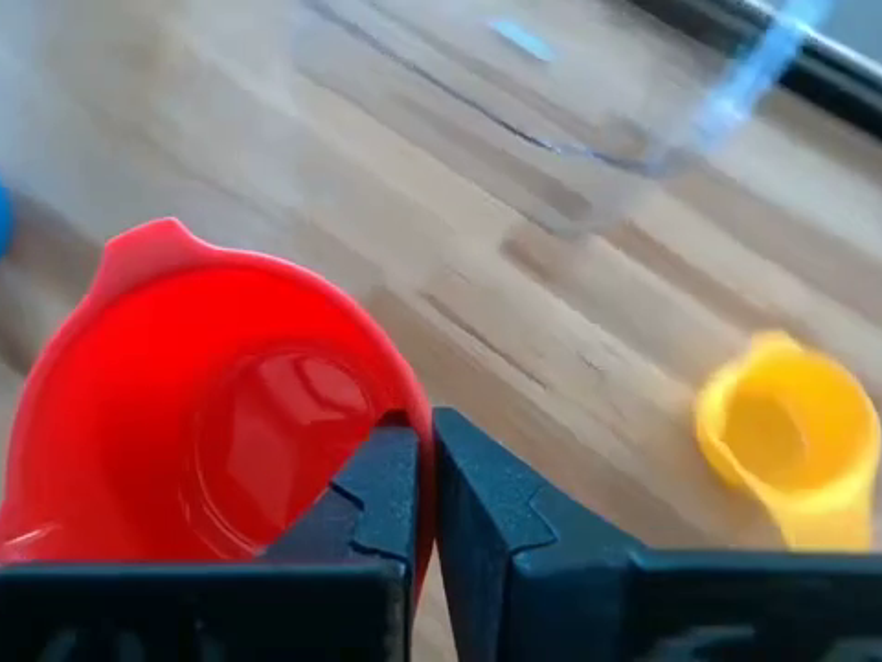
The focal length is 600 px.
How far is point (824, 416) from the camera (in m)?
0.290
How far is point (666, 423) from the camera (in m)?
0.318
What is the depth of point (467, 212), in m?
0.349
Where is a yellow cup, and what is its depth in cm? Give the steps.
Position in the image: (787, 433)
Edges: (754, 498), (863, 389)
Apparent size = sqrt((863 - 754)^2 + (498 - 389)^2) = 154 px
Physical size ≈ 7.4 cm
Distance from the camera = focal length * physical size / apparent size = 600 * 7.4 / 154 = 28.8 cm
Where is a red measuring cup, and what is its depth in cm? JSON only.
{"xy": [210, 423], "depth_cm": 14.3}
